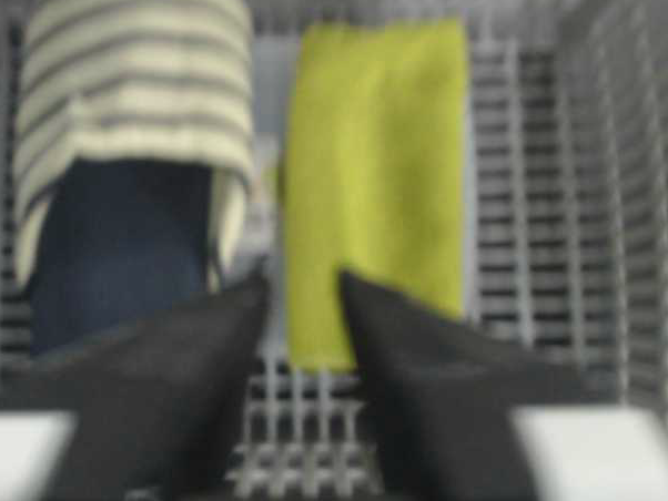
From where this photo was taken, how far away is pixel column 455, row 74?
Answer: ~294mm.
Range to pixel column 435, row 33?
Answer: ~297mm.
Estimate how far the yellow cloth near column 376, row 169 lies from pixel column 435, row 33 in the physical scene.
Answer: ~61mm.
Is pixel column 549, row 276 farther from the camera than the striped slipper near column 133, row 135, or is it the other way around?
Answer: Pixel column 549, row 276.
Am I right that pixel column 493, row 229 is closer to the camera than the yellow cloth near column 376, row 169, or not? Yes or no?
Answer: No.
